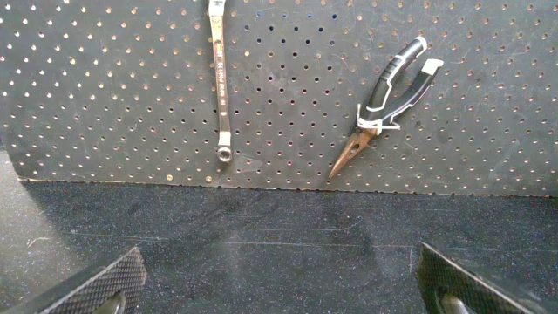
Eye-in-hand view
(1) What's the depth to the wrench at <221, 78>, in centimeters? Leave out the unit.
Solution: 31.5
(2) How much distance lies between the spot at <330, 233> and the wrench at <221, 78>, point to point, in centimeters? Leave out the unit.
Solution: 21.6
(3) Please compare the spot at <439, 299> and the spot at <250, 276> and say which is nearer to the camera.
Solution: spot at <439, 299>
(4) Depth of the spot at <65, 100> from the viewer, in centimeters? Leave out the unit.
Solution: 33.8
(5) Distance of the spot at <541, 35> from the lens, in centimeters? Leave out the unit.
Solution: 28.9
(6) What's the z-distance of the spot at <330, 233> from the camera, in centimeters? Leave out the unit.
Solution: 32.6
(7) what is distance of the spot at <71, 251> to the camera
[centimeters] Leave out the unit.
Solution: 29.0
(8) How far off is the spot at <269, 244> from whoever took this picture, in centimeters? Leave out the unit.
Solution: 30.8
